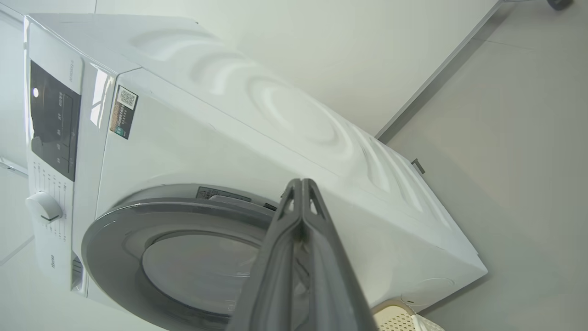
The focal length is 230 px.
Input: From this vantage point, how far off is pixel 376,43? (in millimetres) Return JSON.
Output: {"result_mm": 691}
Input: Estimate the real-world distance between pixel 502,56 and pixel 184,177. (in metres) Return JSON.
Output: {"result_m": 0.876}
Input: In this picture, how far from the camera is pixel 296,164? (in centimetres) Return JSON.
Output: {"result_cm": 30.9}
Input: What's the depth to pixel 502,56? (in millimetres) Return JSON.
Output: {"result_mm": 610}
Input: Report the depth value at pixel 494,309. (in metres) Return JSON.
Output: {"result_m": 0.365}
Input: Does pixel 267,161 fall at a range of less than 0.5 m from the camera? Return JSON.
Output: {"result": true}
